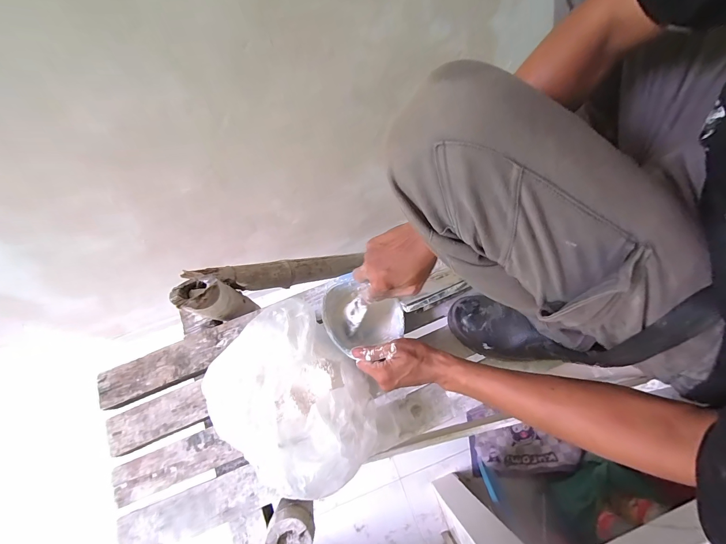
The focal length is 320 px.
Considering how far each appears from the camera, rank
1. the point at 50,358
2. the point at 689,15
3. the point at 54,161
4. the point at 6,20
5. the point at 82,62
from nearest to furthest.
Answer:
the point at 689,15, the point at 6,20, the point at 82,62, the point at 54,161, the point at 50,358

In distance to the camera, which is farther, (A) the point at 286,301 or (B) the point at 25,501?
(B) the point at 25,501

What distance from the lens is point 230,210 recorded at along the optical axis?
925 millimetres

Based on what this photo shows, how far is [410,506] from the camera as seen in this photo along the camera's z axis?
4.509ft

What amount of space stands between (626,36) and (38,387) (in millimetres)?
2352

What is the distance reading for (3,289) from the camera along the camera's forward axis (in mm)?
894

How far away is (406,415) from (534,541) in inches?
38.64

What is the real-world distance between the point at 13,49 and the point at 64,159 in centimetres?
21.4

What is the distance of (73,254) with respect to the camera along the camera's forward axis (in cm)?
85.2

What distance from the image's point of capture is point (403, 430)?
0.50 m

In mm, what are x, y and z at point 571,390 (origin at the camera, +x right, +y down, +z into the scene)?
(239, 136, 369)

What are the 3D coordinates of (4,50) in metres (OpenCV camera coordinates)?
(-0.517, -0.320, 0.465)

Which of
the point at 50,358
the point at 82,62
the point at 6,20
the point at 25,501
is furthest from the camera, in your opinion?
the point at 50,358

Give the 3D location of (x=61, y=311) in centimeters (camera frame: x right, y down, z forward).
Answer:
(-102.3, 13.4, 109.5)

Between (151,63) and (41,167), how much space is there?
319mm

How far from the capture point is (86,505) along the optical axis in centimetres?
138.7

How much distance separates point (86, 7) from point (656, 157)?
0.77 m

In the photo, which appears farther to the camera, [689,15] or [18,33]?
[18,33]

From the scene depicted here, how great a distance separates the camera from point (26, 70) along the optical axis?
0.50 metres

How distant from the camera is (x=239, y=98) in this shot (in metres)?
0.67

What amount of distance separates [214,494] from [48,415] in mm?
1675

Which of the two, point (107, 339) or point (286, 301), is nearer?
point (286, 301)

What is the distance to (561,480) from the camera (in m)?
1.26
